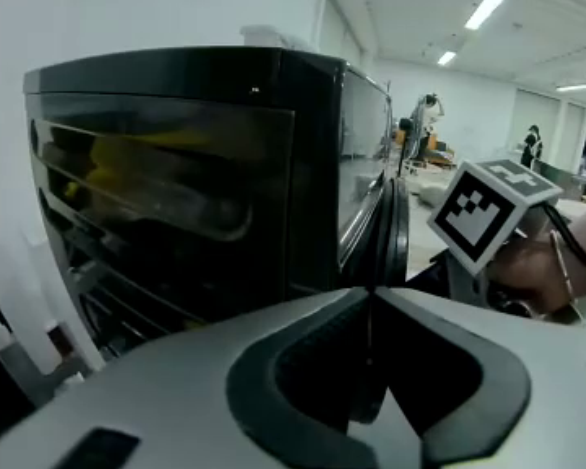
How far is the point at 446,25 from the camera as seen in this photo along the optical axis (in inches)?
103.13

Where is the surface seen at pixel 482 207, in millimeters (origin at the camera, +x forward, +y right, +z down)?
(134, 127, -12)

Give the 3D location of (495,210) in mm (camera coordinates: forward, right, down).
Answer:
(125, 131, -8)

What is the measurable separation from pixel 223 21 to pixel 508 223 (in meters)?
1.407

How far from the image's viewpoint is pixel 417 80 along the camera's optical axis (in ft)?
13.451

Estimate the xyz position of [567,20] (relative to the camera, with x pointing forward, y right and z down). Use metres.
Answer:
(0.981, 3.356, -2.525)

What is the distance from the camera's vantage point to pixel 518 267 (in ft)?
0.463

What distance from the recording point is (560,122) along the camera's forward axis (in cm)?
291.5

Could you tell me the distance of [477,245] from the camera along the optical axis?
139mm

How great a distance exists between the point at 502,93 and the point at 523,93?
55.6 centimetres

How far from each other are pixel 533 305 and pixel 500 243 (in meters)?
0.089

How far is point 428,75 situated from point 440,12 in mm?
1785

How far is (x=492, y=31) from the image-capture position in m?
2.196

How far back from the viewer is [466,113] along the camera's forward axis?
3887mm

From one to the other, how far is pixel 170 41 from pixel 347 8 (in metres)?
3.668

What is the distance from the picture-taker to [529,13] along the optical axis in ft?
4.248

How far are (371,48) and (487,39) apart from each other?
2.484 meters

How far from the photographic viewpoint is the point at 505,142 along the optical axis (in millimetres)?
3717
